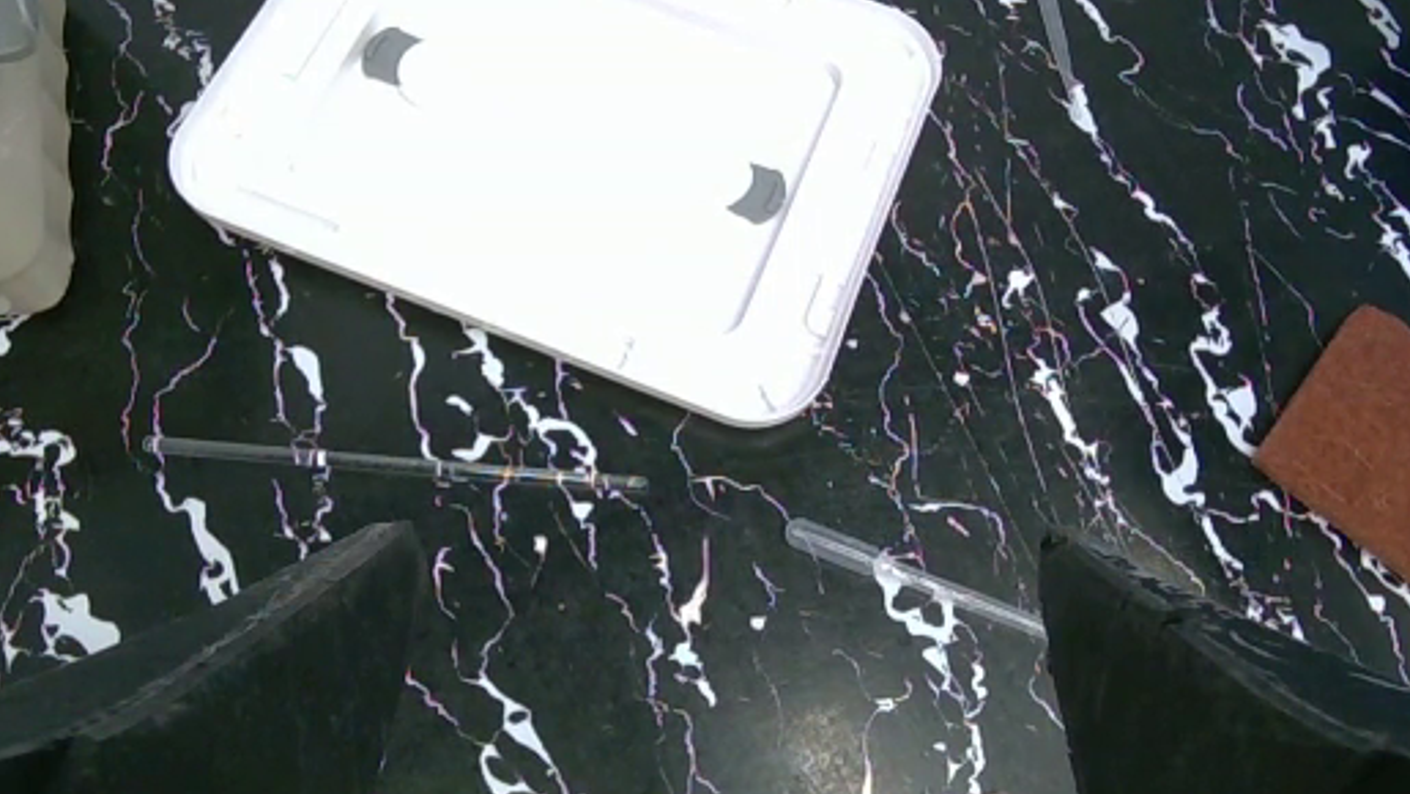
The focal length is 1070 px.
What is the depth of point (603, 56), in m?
0.49
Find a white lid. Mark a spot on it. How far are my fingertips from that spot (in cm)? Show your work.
Where the fingertips would meet: at (723, 551), depth ≈ 14.9 cm
White lid: at (633, 154), depth ≈ 47.6 cm
Forward = object depth − fingertip depth = 47.6 − 14.9 = 32.7 cm
Right of the fingertips ≈ -4.4 cm
Down from the fingertips ≈ -13.4 cm
Total distance = √(forward² + right² + down²) = √(32.7² + (-4.4)² + (-13.4)²) = 35.6 cm
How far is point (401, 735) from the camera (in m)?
0.39
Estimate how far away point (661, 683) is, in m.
0.41
